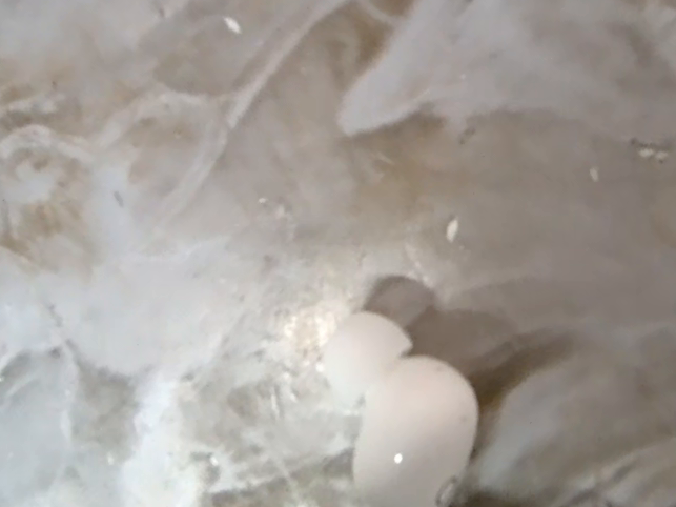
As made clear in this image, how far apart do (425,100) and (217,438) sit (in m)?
0.063

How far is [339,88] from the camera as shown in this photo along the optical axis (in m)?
0.096

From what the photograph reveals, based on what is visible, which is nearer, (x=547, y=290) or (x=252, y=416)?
(x=547, y=290)

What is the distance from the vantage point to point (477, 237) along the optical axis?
0.309 feet

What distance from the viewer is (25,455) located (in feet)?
0.454

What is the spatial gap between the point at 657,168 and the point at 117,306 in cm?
8.5

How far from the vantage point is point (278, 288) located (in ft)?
0.357

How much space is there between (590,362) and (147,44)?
2.96 inches

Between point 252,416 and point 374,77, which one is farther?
point 252,416

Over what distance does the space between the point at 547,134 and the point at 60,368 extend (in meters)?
0.090

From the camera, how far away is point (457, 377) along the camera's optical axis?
0.312 ft

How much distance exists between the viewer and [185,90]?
10.5 centimetres

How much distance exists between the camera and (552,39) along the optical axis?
0.273 ft

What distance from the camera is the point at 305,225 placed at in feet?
0.341

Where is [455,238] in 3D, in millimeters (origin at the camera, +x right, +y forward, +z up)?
(17, 96, 2)

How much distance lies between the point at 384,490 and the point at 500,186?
40 millimetres

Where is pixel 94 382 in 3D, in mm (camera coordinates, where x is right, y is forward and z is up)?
(-39, 128, -19)

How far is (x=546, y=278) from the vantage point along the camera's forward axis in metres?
0.092

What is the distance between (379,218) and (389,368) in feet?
0.064

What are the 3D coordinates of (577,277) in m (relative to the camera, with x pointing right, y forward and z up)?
(0.032, 0.090, -0.003)
